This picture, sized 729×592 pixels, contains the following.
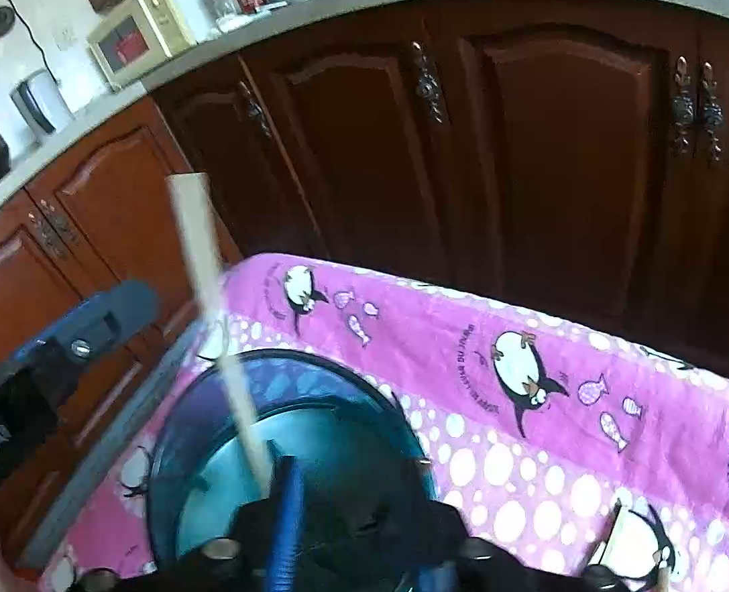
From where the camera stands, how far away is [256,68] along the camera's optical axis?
2.451ft

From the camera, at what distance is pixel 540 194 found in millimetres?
652

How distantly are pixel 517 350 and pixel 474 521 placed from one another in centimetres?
10.9

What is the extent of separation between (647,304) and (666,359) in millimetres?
566

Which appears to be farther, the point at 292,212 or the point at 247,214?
the point at 247,214

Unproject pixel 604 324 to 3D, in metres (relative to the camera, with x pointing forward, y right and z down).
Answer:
(0.744, 0.491, 0.040)

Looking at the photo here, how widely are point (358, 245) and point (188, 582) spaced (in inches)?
37.95

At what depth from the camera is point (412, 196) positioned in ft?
2.661

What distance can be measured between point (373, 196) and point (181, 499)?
0.782 meters

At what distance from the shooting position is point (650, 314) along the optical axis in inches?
25.92

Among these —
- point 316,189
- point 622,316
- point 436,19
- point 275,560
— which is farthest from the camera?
point 316,189

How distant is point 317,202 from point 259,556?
945 millimetres

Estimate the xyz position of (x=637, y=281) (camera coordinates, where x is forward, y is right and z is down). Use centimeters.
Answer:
(63.7, 49.6, -4.8)

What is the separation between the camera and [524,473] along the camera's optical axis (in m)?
0.226

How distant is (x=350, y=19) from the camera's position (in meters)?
0.583

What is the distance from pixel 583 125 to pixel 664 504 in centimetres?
53.5

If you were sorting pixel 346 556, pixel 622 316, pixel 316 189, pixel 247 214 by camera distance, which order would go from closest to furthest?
pixel 346 556
pixel 622 316
pixel 316 189
pixel 247 214

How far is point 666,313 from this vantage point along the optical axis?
0.630 m

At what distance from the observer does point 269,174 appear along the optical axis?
38.53 inches

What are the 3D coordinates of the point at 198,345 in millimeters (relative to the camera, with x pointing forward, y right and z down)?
(391, -166, 46)

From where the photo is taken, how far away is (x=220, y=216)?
1.236 m

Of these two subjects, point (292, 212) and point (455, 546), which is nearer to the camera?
point (455, 546)

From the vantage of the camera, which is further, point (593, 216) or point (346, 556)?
point (593, 216)
